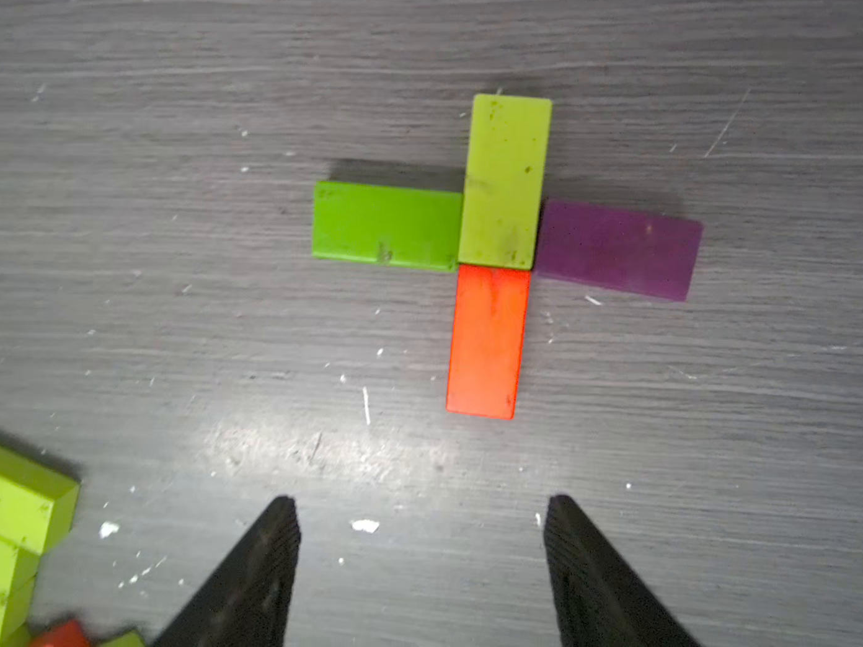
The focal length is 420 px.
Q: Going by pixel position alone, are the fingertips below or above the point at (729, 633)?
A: Above
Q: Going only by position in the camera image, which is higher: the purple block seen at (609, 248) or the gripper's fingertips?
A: The purple block seen at (609, 248)
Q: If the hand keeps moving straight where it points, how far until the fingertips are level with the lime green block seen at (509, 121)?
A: About 101 millimetres
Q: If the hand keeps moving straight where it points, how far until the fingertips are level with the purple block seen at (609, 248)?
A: About 84 millimetres
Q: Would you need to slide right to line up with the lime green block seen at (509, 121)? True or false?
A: True
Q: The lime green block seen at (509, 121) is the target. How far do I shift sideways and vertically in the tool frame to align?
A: Right by 28 millimetres; up by 67 millimetres
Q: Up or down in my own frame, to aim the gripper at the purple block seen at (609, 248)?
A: Up
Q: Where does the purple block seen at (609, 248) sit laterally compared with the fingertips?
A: Right by 66 millimetres
